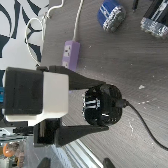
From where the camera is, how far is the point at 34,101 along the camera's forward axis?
0.083 meters

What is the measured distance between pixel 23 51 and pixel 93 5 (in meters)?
0.489

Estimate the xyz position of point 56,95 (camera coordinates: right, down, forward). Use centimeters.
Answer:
(-2.1, 0.8, 9.1)

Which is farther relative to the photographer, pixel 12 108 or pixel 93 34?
pixel 93 34

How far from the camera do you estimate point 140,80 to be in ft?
0.823

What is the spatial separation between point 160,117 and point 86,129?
0.452 ft

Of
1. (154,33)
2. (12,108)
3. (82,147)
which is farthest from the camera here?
(82,147)

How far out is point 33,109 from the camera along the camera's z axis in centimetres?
8.2

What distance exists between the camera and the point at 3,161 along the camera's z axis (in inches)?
42.67

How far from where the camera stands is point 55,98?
0.090 meters

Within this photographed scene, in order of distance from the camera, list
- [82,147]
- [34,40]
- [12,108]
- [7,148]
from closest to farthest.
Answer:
[12,108] < [82,147] < [34,40] < [7,148]

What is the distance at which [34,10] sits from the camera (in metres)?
0.699

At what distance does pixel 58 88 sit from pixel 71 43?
1.115ft

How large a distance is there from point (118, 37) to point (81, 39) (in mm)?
152

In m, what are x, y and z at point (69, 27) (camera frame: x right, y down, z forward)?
(-0.055, -0.198, 0.484)

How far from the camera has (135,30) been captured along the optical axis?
0.888 feet

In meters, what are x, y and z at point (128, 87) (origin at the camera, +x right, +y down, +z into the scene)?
(0.094, 0.007, 0.271)

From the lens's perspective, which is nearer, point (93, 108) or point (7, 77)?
point (7, 77)

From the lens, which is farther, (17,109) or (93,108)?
(93,108)

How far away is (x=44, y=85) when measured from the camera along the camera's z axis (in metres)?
0.088

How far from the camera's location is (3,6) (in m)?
0.613

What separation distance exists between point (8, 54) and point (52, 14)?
0.304m

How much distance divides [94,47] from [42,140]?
0.283 metres
